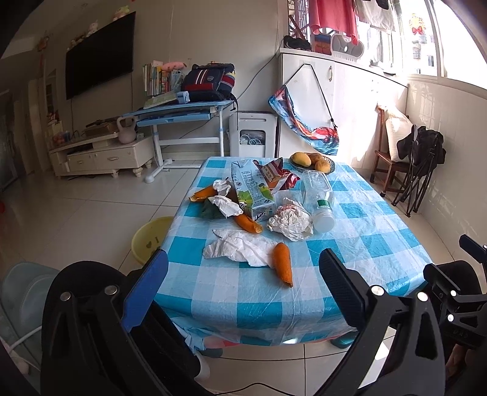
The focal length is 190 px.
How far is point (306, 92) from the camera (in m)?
1.175
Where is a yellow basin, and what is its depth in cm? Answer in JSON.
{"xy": [151, 239], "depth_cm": 61.8}
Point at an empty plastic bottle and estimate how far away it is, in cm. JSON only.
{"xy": [318, 195], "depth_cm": 33.5}
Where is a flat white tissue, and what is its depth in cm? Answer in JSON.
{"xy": [240, 247], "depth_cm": 26.8}
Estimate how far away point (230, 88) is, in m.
1.090
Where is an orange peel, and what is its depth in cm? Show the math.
Pixel: (282, 263)
Edges: (272, 266), (291, 264)
Span in the image = √((291 - 272)² + (266 - 264)²) = 19 px
Physical span ≈ 2.6 cm
Distance = focal length × physical span / span in the image = 190 × 2.6 / 19 = 26.0 cm
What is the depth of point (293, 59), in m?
1.058
